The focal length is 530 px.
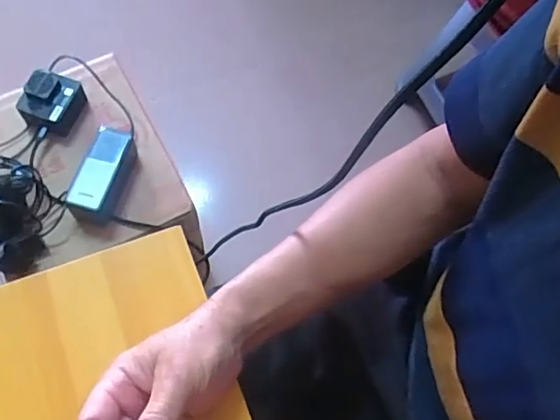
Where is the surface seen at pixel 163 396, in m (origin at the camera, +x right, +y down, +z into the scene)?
(-0.075, 0.119, 0.337)

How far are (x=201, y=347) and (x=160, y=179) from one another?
1.501ft

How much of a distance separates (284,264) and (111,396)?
15.4 cm

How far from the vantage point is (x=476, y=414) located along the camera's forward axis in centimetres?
39.2

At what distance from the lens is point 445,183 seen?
42.4 centimetres

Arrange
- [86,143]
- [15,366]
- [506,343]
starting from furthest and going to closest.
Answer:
[86,143], [15,366], [506,343]

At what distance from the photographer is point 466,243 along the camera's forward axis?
416 millimetres

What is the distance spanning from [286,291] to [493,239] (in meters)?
0.152

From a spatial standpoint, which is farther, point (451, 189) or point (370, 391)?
point (370, 391)

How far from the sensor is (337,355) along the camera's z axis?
53.1 cm

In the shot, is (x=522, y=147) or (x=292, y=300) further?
(x=292, y=300)

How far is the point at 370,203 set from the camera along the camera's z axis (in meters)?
0.423

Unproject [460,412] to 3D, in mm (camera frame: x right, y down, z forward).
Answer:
(134, 152, 408)

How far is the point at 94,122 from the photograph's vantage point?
77.8 centimetres

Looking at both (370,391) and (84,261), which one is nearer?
(84,261)

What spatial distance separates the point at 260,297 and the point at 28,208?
1.493ft

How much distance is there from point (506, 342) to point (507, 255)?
6.0 cm

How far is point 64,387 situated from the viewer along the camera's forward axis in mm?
424

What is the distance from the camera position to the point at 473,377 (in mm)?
397

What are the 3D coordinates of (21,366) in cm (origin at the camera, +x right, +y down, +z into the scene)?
(-20.7, 12.5, 41.4)

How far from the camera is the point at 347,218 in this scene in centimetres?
42.3

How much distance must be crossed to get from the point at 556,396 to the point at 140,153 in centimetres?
63.0

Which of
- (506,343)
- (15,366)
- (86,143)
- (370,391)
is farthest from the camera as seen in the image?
(86,143)
